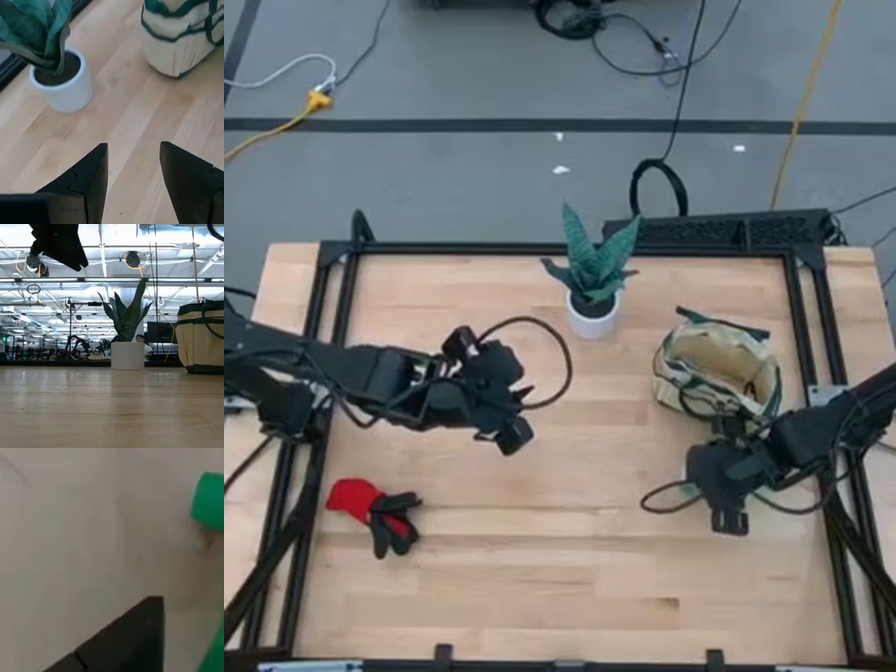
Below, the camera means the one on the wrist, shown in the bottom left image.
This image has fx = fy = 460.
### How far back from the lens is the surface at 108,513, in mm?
That's 129 mm.

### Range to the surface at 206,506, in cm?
Looks like 11.0 cm.

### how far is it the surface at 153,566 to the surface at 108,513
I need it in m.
Looks like 0.020 m.

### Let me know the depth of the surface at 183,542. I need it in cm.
12.5 cm, roughly.

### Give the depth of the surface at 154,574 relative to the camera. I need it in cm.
About 12.8 cm from the camera.

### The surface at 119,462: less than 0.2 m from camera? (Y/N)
Y

